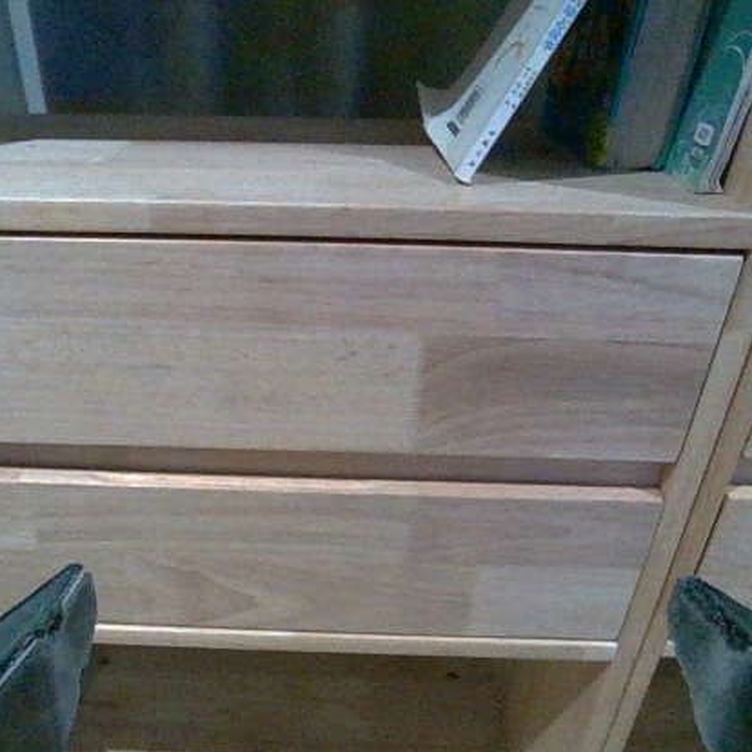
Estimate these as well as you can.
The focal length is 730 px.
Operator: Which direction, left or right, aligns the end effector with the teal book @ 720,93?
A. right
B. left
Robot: A
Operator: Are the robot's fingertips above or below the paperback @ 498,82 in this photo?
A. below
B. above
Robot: A
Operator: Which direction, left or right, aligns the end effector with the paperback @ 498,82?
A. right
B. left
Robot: A
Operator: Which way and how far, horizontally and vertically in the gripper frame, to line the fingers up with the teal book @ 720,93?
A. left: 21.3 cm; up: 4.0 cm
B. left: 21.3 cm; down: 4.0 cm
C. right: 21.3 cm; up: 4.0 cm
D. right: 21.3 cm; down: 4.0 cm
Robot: C
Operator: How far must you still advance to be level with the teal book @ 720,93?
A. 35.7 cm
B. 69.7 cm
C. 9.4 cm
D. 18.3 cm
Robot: A
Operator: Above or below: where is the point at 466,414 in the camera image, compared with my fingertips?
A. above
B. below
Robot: A
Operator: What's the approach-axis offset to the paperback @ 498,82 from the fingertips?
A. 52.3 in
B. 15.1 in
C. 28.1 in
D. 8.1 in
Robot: B
